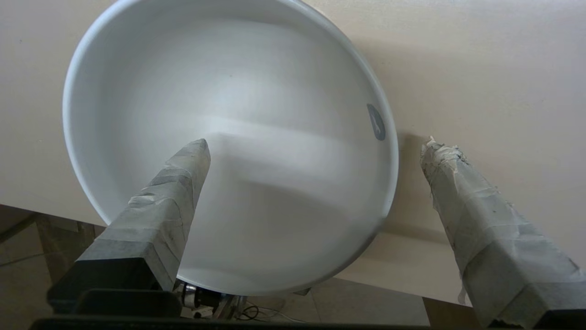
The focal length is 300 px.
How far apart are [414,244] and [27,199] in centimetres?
26.2

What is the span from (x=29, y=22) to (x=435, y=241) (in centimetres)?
25.5

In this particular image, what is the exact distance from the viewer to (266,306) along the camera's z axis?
5.157 ft

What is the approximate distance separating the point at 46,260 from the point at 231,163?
7.206ft

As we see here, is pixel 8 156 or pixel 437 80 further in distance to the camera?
pixel 8 156

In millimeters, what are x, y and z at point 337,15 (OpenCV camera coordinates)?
(19, -68, 133)

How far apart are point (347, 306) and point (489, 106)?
155.1 centimetres

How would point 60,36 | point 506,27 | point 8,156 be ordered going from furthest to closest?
1. point 8,156
2. point 60,36
3. point 506,27

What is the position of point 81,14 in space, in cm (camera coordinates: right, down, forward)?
(-10.8, -7.7, 14.8)

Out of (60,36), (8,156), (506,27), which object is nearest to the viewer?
(506,27)

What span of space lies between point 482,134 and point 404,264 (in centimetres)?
9.1

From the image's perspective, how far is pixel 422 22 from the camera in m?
0.13

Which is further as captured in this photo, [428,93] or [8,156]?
[8,156]

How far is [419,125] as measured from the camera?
14.8 cm

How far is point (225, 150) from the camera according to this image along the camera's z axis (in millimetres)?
146

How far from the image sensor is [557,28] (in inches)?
4.87

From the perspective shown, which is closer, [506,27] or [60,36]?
[506,27]

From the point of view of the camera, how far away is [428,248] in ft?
0.59

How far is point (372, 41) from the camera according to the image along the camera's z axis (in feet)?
0.44

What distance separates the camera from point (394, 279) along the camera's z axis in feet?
0.63

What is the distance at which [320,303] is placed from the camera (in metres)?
1.51

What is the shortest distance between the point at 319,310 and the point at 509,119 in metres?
1.60

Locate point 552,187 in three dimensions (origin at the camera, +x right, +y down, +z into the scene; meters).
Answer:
(0.135, 0.011, 0.152)
